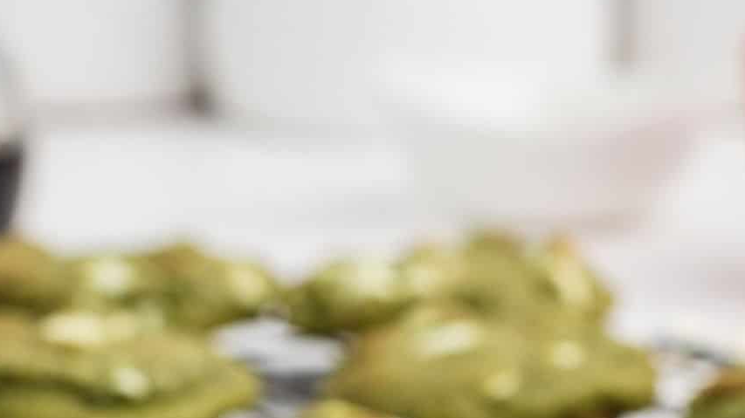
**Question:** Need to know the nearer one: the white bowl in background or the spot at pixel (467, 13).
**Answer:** the white bowl in background

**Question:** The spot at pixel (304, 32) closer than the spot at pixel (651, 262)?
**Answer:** nope

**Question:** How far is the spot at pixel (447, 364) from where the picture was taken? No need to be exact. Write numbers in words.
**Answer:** six hundred fifty-six millimetres

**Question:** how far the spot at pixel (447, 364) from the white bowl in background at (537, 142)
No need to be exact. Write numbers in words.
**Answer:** two hundred fifty-six millimetres

